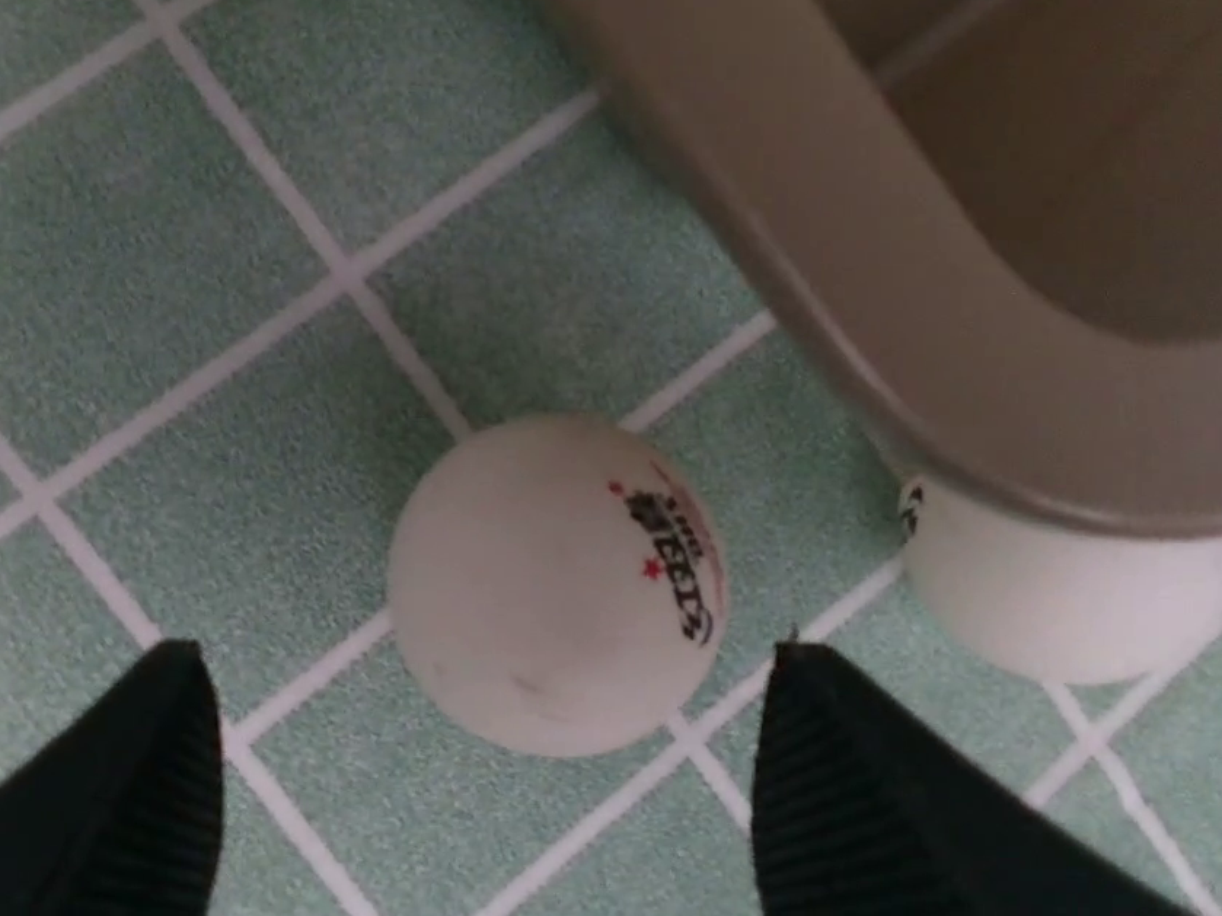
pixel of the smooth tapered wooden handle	Not in the image
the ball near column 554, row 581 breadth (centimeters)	3.8
